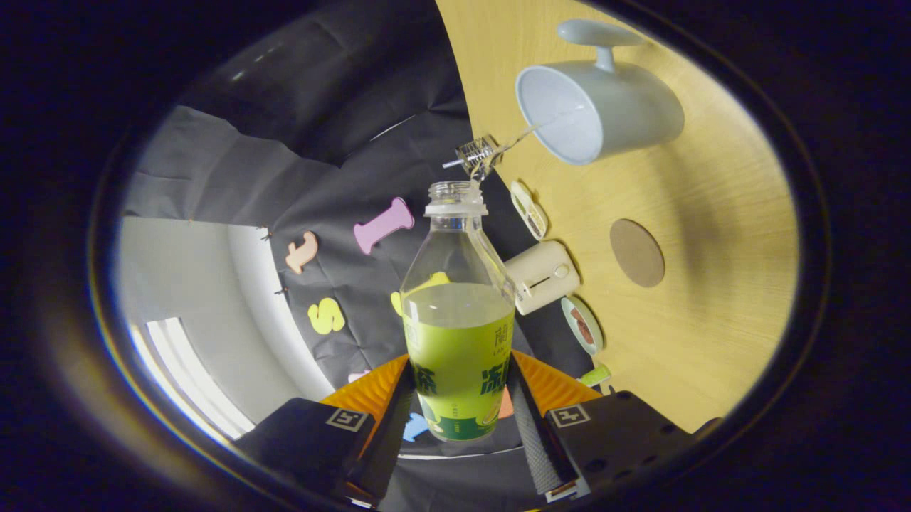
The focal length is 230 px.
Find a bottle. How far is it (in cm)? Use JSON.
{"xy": [457, 292], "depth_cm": 9.9}
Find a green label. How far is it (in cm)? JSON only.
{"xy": [460, 356], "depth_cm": 9.8}
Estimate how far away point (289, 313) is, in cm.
108.6
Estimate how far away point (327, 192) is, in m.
0.945
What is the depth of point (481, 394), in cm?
10.5
